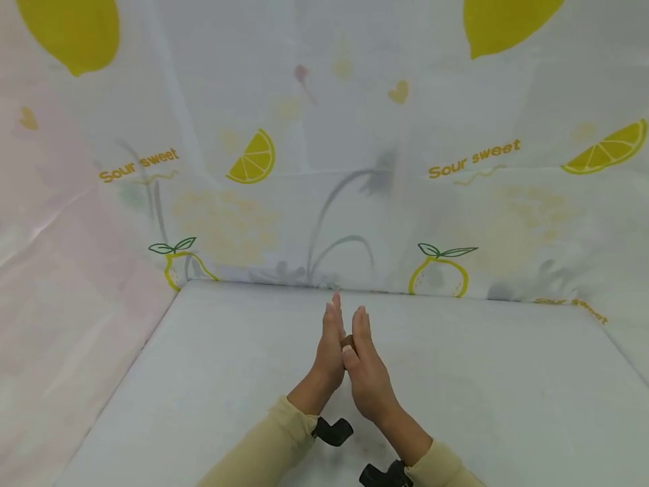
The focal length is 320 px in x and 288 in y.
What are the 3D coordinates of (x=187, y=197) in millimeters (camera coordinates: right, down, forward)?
(-276, -103, 630)

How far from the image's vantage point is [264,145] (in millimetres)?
541

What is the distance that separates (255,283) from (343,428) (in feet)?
1.52

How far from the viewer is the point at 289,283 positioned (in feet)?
2.58

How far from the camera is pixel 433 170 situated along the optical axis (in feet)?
1.80

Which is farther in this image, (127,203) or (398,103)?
(127,203)

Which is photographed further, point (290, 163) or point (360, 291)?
point (360, 291)

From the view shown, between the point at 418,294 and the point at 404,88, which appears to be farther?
the point at 418,294

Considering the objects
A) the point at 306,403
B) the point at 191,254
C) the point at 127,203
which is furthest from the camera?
the point at 191,254

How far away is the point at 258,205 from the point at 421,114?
1.093 feet

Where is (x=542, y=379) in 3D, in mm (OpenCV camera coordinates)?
(388, 269, 587)

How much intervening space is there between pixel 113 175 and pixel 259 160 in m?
0.29

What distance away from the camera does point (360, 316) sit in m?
0.49

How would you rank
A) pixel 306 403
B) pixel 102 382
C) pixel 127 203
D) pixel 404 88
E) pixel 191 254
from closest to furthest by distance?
pixel 306 403 → pixel 404 88 → pixel 102 382 → pixel 127 203 → pixel 191 254

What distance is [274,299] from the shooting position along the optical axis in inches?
30.54

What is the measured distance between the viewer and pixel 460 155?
1.813 feet

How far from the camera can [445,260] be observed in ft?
2.31

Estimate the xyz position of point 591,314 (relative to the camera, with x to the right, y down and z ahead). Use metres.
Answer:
(0.574, 0.171, 0.714)

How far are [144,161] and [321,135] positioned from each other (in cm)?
33.8

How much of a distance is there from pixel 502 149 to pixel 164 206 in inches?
25.77

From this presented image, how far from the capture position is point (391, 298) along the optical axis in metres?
0.78

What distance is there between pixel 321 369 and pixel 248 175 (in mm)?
384

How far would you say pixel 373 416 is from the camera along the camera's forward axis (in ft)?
1.36
